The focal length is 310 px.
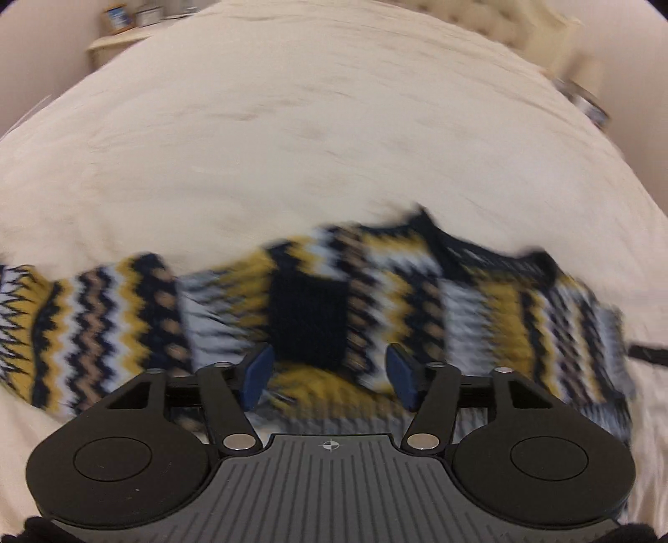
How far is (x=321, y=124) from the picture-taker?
0.32m

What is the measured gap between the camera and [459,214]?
27.3 cm

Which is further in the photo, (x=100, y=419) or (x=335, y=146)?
(x=335, y=146)

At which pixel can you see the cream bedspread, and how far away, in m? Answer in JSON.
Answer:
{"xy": [292, 146], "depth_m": 0.282}

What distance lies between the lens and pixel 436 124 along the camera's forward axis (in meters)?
0.39

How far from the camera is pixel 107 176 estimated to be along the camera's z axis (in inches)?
8.64

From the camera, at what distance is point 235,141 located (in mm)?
274

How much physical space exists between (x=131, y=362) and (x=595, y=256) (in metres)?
0.49

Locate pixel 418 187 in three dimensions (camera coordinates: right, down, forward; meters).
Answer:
(0.085, -0.089, 0.282)

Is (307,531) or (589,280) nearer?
(307,531)

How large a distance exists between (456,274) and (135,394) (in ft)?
0.72

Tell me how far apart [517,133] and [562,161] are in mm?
113

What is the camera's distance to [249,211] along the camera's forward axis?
224mm

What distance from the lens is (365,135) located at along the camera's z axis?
0.32 meters

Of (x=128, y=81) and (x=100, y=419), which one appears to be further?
(x=128, y=81)

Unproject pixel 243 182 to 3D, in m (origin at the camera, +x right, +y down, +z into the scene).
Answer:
(-0.072, -0.080, 0.241)

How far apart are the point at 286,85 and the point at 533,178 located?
38.1 centimetres

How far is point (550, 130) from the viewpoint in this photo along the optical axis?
550 mm
